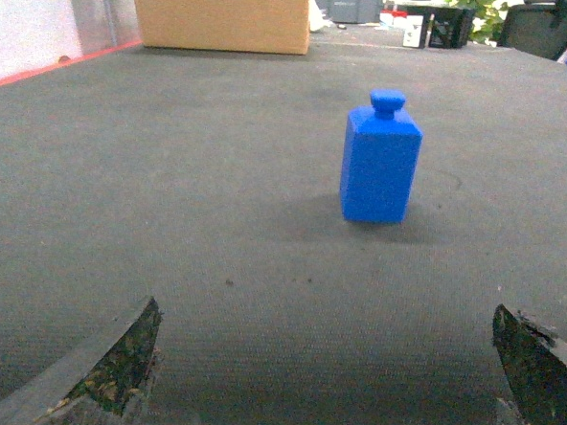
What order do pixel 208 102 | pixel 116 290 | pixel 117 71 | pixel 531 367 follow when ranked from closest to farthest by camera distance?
pixel 531 367 → pixel 116 290 → pixel 208 102 → pixel 117 71

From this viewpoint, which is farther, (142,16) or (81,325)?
(142,16)

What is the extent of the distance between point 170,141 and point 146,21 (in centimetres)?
81.0

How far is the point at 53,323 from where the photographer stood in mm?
212

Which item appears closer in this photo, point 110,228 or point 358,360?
point 358,360

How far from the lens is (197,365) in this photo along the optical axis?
0.196 meters

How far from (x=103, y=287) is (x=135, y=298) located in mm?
23

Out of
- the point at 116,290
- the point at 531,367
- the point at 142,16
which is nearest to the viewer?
the point at 531,367

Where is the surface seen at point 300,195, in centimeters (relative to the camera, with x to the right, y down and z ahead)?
(1.4, -1.4, 33.2)

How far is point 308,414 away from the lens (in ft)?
0.593

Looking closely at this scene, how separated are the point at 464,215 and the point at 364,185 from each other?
0.297 feet

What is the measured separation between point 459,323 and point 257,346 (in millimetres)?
114

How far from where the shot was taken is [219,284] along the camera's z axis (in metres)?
0.235

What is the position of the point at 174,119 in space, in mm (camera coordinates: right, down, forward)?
(-144, -124, 525)

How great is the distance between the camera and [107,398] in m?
0.074

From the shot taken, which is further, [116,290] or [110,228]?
[110,228]

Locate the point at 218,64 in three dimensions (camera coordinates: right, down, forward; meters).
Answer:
(-0.147, -0.337, 0.900)

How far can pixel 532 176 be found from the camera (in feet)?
1.248

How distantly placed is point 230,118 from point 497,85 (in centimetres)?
61.2

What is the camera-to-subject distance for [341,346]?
7.97 inches

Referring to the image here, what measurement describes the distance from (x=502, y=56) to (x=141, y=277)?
1.452 metres

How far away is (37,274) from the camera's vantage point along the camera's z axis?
0.788 feet

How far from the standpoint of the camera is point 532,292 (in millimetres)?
231
